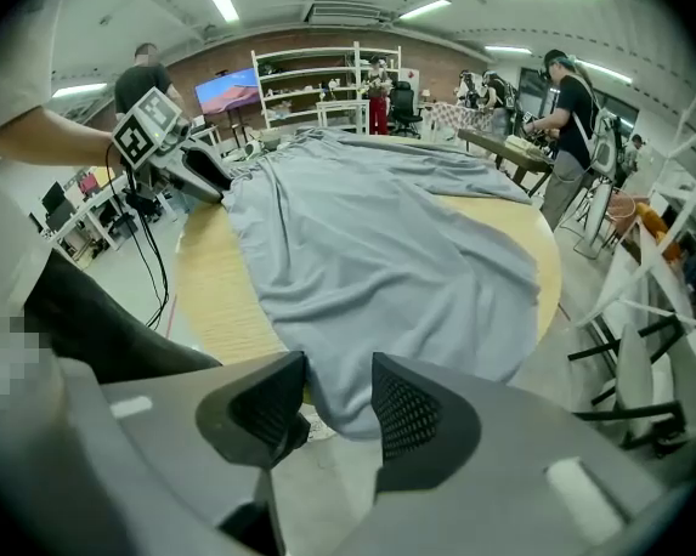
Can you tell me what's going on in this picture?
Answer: A gripper's open jaws are at the edge of a large cloth spread over a rounded table, with another gripper at the cloth's far left and several people working in the room behind.
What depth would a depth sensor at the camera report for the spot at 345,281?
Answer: 13.9 cm.
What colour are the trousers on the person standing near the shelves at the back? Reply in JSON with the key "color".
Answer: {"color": "red"}
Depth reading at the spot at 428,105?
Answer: 342.8 cm.
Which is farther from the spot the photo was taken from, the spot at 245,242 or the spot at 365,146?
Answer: The spot at 365,146.
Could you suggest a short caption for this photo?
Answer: Two grippers handling cloth on a table
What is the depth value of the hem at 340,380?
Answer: 9.8 cm.
